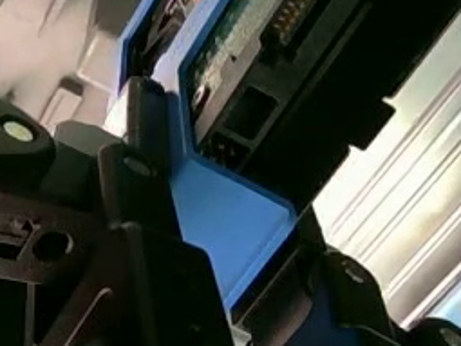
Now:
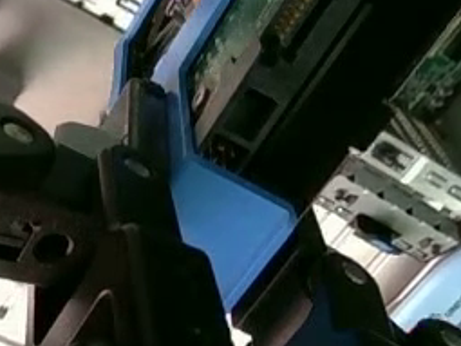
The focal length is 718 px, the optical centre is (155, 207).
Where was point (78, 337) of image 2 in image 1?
on the gripper
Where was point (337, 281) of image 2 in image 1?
on the gripper
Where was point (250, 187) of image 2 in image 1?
moved
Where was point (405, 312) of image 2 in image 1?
out of view
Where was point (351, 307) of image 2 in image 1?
on the gripper
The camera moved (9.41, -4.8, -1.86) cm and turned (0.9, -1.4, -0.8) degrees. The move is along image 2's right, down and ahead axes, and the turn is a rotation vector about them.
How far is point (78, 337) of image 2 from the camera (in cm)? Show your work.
Same point in image 1: it moves with the camera, so can't triangulate
Estimated depth ≈ 9.8 cm
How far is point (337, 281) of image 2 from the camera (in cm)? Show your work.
Same point in image 1: it moves with the camera, so can't triangulate
Estimated depth ≈ 12.6 cm
